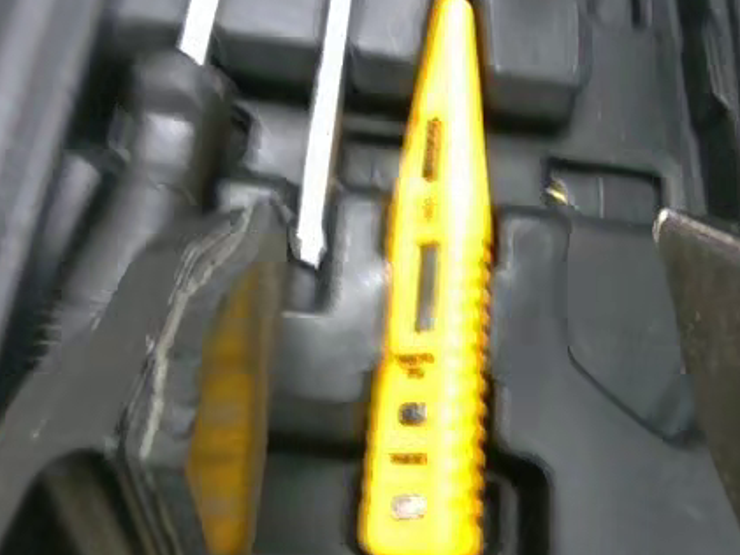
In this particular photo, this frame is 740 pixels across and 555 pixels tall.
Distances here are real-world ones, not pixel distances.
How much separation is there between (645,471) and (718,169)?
6.8 centimetres

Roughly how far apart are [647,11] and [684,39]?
1.1 cm

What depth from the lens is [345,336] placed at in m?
0.119

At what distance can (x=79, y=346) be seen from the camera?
0.067 metres

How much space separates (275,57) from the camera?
13.6 cm

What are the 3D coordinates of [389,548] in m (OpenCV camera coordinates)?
(0.003, 0.043, 0.111)

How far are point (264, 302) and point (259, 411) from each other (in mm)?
13

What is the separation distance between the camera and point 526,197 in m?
0.135

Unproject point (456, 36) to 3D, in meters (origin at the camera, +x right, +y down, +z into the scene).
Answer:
(0.017, -0.049, 0.137)

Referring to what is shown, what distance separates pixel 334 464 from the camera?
119mm

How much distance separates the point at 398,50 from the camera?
5.32 inches

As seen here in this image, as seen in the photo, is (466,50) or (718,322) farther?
(466,50)

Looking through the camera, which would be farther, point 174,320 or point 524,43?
point 524,43

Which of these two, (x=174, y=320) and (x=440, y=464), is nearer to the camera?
(x=174, y=320)

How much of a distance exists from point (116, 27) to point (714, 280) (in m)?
0.114

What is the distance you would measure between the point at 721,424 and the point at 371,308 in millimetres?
60

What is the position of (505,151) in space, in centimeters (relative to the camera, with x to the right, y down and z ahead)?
(2.8, -2.6, 13.8)

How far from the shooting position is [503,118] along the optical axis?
0.462ft

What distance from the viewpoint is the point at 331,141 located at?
12.9 cm

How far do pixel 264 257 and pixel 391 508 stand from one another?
53 mm

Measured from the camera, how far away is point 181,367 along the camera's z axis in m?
0.063
